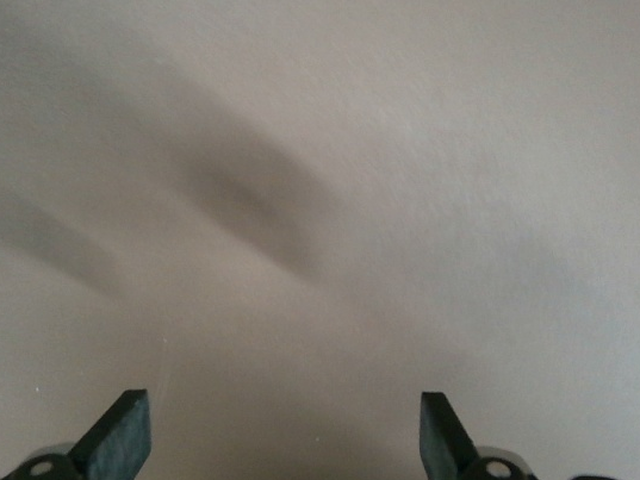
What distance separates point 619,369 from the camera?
25.9 cm

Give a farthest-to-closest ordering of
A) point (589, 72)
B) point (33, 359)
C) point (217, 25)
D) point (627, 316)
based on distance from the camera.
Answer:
1. point (627, 316)
2. point (33, 359)
3. point (589, 72)
4. point (217, 25)

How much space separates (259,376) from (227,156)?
0.371 feet

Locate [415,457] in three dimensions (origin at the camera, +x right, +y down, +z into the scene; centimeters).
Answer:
(5.6, 12.8, 26.9)

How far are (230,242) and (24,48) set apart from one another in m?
0.104

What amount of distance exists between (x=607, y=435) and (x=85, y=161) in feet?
1.058

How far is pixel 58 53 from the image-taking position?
165 mm

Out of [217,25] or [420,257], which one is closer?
[217,25]

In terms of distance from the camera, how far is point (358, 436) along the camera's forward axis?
0.258 m

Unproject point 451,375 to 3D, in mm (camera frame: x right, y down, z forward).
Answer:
(70, 73, 247)

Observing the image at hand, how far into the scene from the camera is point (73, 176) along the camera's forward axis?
0.599 feet

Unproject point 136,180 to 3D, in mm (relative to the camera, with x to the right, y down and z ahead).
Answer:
(-75, -24, 186)

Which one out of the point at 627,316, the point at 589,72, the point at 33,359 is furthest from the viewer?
the point at 627,316

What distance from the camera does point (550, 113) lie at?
7.65 inches

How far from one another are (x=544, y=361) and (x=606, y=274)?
0.056 metres

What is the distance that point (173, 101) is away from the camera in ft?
0.577

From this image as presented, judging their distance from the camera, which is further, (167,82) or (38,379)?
(38,379)

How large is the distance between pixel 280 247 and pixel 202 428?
4.45 inches

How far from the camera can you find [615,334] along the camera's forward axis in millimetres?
247

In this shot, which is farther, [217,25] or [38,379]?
[38,379]

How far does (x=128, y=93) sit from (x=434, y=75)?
0.388ft

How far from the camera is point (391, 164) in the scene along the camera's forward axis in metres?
0.196

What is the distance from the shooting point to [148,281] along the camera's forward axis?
0.671 ft
